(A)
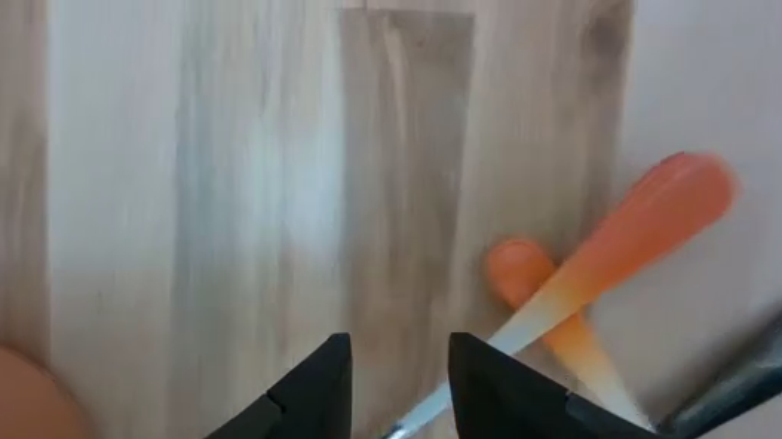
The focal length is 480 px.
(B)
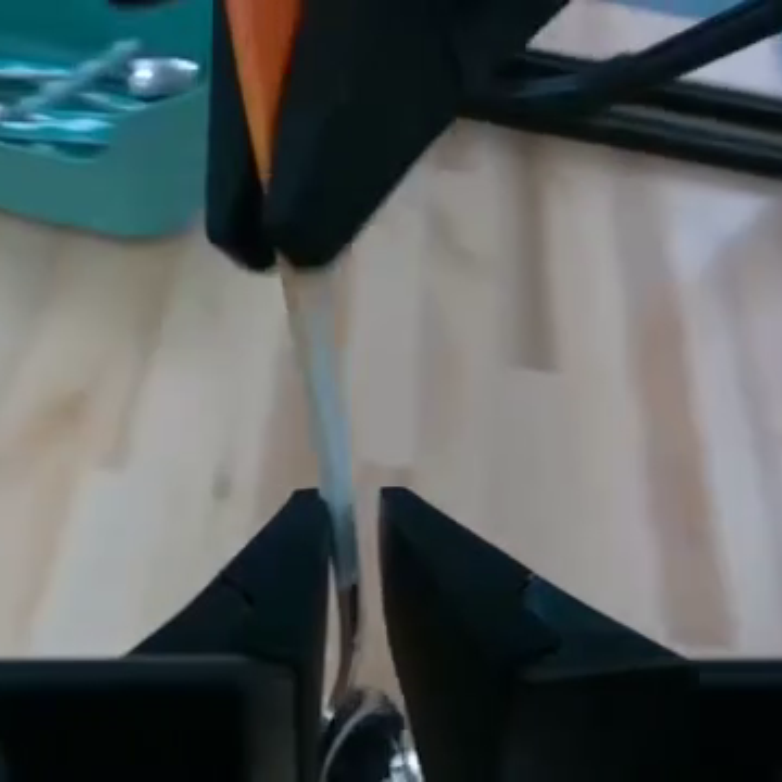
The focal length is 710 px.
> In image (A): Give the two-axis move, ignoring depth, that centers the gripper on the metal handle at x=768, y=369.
right by 10.6 cm, down by 1.7 cm
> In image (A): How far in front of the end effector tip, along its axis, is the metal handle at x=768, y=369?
2.1 cm
